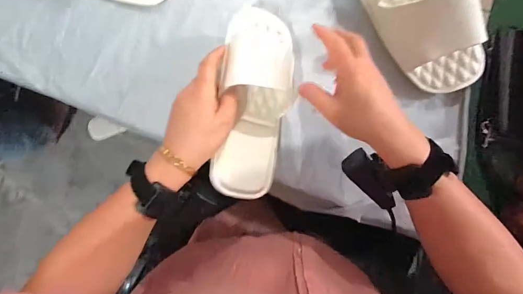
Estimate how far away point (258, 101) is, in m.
0.392
